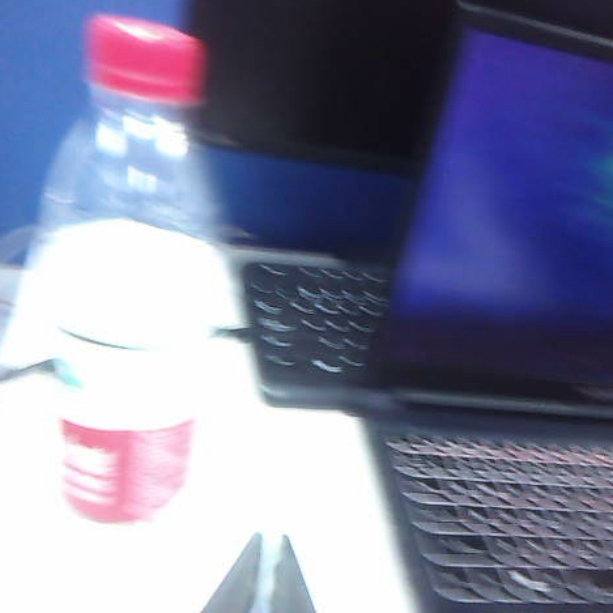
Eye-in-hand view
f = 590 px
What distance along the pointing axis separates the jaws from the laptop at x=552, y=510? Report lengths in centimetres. About 17.7 cm.
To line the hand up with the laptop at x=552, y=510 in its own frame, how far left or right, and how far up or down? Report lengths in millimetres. Right by 136 mm, then down by 191 mm.
